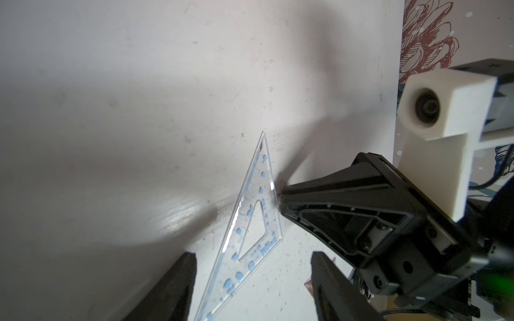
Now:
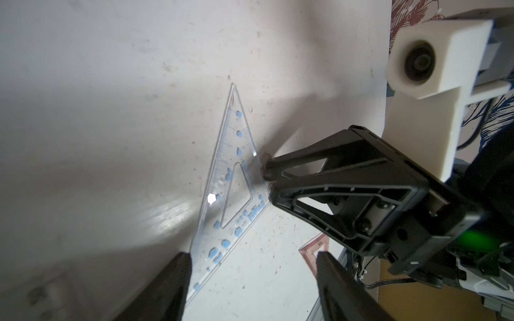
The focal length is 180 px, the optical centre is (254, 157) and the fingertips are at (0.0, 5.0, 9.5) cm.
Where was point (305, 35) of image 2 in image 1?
[318, 63]
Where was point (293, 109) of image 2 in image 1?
[307, 134]
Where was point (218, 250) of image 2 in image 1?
[232, 281]
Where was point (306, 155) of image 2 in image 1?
[321, 185]
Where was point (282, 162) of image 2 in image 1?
[297, 190]
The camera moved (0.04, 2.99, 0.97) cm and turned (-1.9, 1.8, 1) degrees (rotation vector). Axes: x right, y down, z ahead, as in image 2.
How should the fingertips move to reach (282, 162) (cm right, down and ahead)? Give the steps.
Same point in image 1: (297, 190)
Lens distortion: small, but non-square pixels can throw off triangulation
Depth ≈ 13.1 cm
Right of the camera = (x - centre x) * depth / focal length = (282 - 254) * 13.1 / 180 = 2.0 cm
Down from the camera = (y - centre y) * depth / focal length = (162 - 157) * 13.1 / 180 = 0.4 cm
From the fingertips = (right, down, depth) - fingertips = (2.0, 0.4, 13.1) - (0.0, 5.0, 9.5) = (2.0, -4.6, 3.6) cm
Would closing now pinch that exact spot? no
